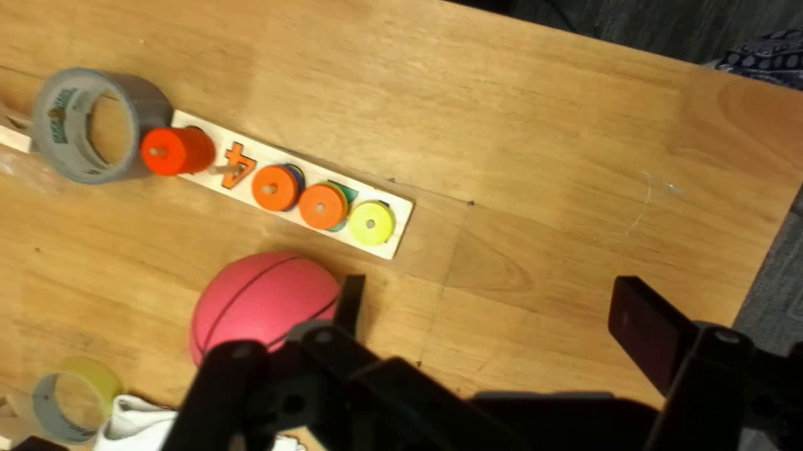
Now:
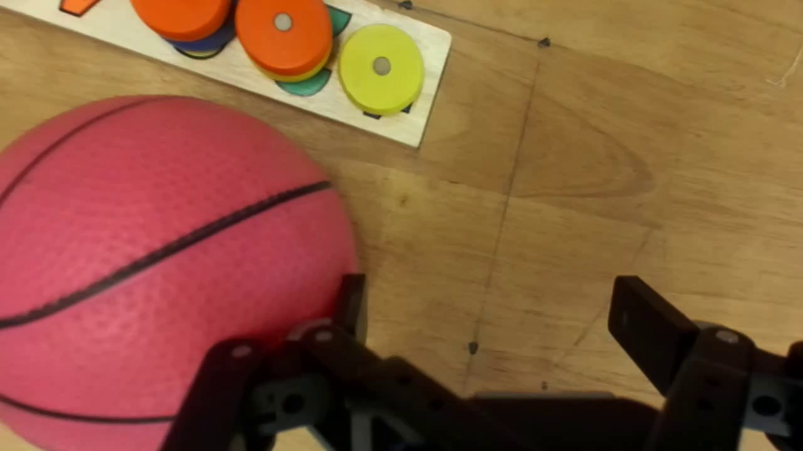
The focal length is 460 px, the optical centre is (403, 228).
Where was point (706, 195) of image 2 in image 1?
[567, 296]
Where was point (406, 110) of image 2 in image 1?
[385, 241]
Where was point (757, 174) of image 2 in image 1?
[603, 287]
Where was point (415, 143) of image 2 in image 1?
[390, 257]
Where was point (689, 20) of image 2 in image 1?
[564, 194]
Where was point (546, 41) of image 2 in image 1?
[472, 202]
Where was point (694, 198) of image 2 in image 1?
[560, 297]
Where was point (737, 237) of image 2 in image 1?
[587, 323]
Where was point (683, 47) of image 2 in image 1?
[559, 209]
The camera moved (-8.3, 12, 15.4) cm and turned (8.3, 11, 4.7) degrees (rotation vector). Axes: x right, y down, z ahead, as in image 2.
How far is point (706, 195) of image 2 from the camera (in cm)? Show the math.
Same point in image 1: (567, 296)
Lens distortion: small
With the camera's turn undone = (567, 296) rotated by (-8.3, -11, -4.7) degrees = (484, 351)
Parallax in x = 484 − 706 = -222 px
Pixels from centre = 484 − 403 = 81 px
Depth = (focal length × move right − pixels from centre × move ahead) / parallax = (460 × (-8.3) − 81 × 15.4) / (-222) = (-3818 − 1247.4) / (-222) = -5065.4 / (-222) = 22.8 cm
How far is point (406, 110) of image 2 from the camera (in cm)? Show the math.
Same point in image 1: (385, 241)
Lens distortion: small
With the camera's turn undone = (385, 241) rotated by (-8.3, -11, -4.7) degrees = (298, 315)
Parallax in y = 315 − 110 = 205 px
Pixels from centre = 315 − 228 = 87 px
Depth = (focal length × move down − pixels from centre × move ahead) / parallax = (460 × 12 − 87 × 15.4) / 205 = (5520 − 1339.8) / 205 = 4180.2 / 205 = 20.4 cm
